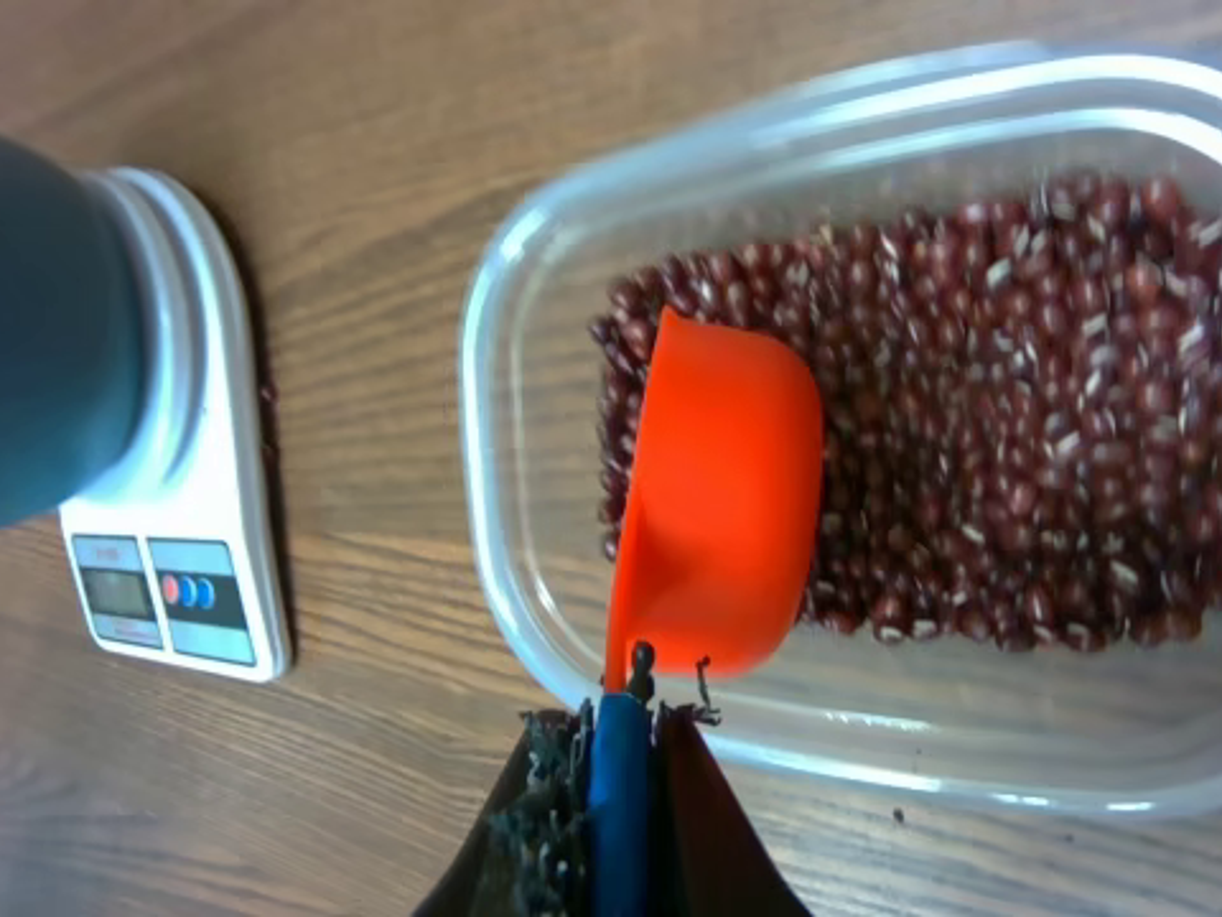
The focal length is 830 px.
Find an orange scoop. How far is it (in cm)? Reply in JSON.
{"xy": [716, 543], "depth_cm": 12.2}
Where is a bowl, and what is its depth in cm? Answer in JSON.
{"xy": [1123, 734], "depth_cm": 18.6}
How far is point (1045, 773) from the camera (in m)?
0.195
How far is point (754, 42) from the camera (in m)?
0.220
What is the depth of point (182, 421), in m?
0.327
